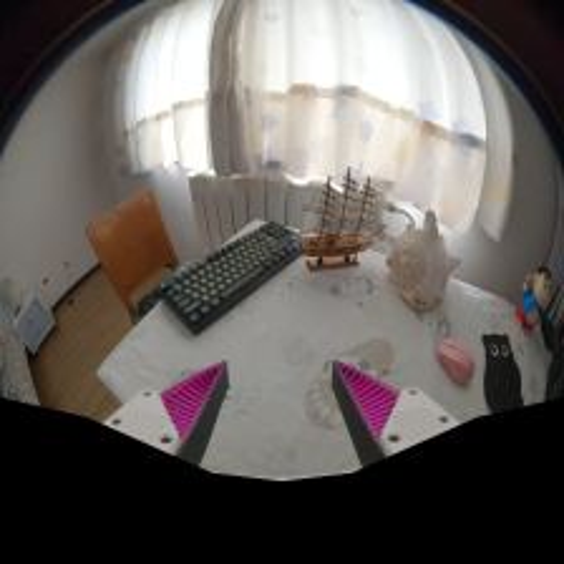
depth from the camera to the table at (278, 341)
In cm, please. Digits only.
36.6
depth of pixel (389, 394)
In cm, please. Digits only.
9.5
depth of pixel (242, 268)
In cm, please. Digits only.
45.3
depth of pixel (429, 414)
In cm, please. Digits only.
6.7
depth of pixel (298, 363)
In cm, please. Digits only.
33.4
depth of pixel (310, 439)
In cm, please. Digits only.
24.1
